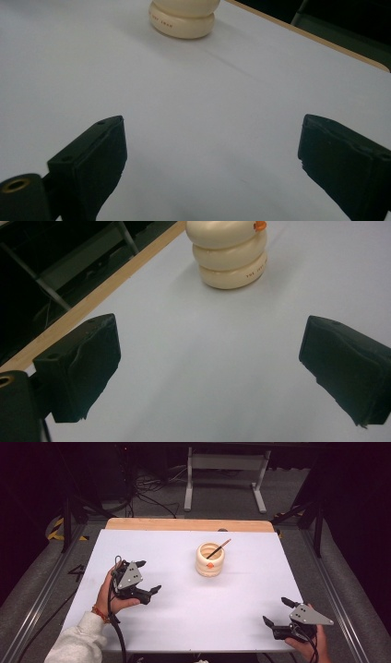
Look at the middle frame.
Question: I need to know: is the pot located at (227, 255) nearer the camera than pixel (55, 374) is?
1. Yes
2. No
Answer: 2.

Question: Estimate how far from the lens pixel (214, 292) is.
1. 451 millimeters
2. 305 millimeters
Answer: 2.

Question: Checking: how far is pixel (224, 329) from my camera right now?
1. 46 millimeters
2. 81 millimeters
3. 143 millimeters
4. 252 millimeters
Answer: 4.

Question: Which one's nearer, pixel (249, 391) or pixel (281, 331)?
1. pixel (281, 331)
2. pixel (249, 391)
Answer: 2.

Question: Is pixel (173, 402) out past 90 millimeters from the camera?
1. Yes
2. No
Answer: 1.

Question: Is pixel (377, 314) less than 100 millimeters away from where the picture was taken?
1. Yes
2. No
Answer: 2.

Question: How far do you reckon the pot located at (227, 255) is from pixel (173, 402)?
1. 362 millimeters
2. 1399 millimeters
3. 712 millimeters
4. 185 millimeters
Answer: 4.

